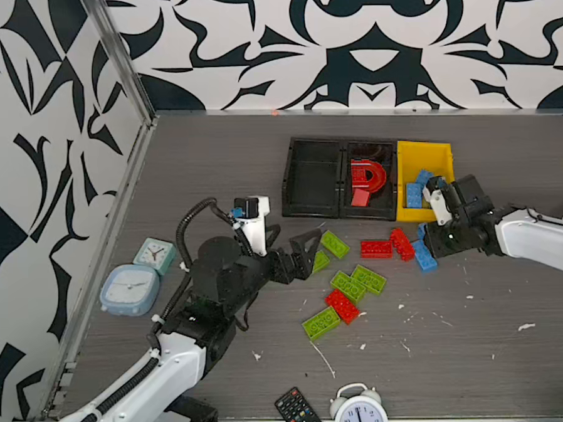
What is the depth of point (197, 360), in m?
0.58
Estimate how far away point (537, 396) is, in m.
0.82
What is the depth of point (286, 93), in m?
1.24
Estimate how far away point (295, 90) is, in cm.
123.6
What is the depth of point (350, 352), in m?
0.86
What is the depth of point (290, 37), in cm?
112.3
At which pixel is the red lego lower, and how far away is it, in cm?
(348, 311), 88.8 cm
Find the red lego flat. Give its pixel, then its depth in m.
(370, 249), 0.979 m
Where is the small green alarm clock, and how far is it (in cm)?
(160, 254), 95.5 cm
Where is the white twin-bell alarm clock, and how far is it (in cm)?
(358, 411), 76.8 cm
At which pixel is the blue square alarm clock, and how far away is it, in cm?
(126, 290), 89.8 cm
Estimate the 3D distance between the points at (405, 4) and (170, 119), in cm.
67.8
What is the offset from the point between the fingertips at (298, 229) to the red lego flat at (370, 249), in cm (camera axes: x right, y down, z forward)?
13.3, 6.1, 14.9
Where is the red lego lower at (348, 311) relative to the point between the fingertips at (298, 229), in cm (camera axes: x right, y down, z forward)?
8.7, 16.1, 5.8
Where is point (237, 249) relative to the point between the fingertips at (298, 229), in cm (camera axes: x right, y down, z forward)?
-6.2, 0.2, -18.0
